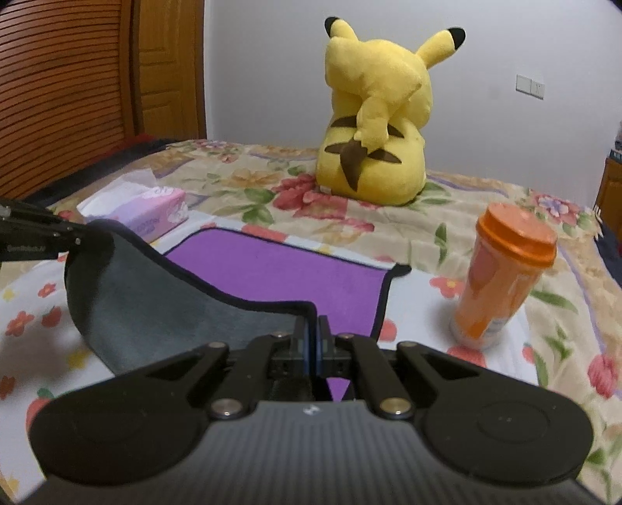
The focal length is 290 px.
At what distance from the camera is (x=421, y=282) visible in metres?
0.343

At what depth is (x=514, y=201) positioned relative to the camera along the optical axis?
0.617 m

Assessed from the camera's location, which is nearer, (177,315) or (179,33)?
(177,315)

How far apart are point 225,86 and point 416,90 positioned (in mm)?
1599

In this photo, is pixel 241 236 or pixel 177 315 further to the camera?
pixel 241 236

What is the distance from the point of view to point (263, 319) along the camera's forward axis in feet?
0.522

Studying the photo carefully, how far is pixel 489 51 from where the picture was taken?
95.8cm

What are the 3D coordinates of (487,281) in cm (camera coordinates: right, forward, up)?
(15.1, 21.7, -2.3)

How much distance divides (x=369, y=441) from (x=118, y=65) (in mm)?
1083

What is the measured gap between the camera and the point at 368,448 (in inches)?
1.72

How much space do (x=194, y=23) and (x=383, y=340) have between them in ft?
6.753

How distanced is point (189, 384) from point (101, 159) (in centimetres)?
92.8

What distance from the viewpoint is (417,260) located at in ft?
1.340

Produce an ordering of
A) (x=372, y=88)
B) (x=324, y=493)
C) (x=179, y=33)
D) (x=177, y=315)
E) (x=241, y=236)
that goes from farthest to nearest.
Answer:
(x=179, y=33)
(x=372, y=88)
(x=241, y=236)
(x=177, y=315)
(x=324, y=493)

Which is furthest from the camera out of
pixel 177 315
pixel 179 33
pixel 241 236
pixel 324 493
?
pixel 179 33

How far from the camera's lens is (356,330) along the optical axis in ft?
0.884

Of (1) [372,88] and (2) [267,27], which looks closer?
(1) [372,88]

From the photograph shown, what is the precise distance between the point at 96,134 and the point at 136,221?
62.3 cm

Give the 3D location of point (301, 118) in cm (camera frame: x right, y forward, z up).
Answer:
(-6.7, 155.4, 80.0)

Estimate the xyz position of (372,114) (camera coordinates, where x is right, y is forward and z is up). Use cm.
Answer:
(10.6, 46.4, 25.3)

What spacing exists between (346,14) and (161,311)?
1648 mm

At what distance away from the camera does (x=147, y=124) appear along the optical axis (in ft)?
4.391

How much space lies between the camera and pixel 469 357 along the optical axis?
0.245m
